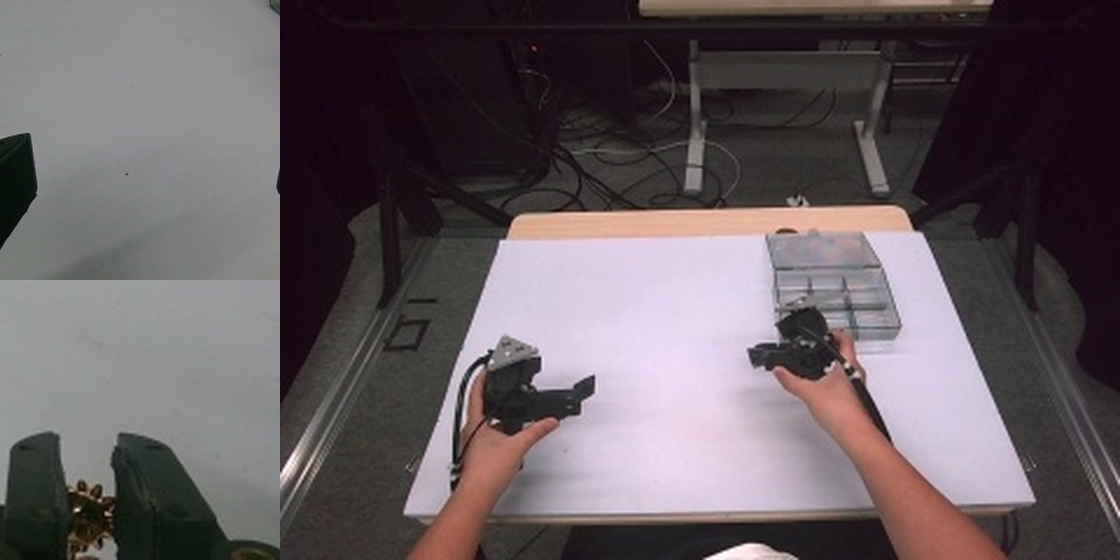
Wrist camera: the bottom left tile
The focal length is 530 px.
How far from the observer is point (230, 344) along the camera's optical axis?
18.8 cm

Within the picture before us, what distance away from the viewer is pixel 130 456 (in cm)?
9.8

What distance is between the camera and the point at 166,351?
0.189m

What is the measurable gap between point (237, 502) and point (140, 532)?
82 millimetres

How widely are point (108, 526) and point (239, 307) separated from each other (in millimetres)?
114

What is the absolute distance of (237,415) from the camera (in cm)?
17.5

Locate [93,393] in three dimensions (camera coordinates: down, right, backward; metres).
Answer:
(-0.009, -0.017, -0.185)

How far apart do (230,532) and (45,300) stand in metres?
0.113

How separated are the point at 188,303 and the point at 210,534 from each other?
0.438 feet

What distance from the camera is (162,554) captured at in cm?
7.7

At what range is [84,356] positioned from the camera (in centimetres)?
19.3

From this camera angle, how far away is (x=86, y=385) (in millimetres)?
187

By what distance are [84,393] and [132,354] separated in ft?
0.073

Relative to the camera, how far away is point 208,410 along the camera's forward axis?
177mm

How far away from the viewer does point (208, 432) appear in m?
0.173

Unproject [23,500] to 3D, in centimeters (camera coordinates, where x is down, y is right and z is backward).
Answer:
(1.2, -1.8, -7.9)

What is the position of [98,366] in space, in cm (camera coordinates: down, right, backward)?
(-1.9, -1.5, -19.0)

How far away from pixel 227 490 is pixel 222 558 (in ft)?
0.300
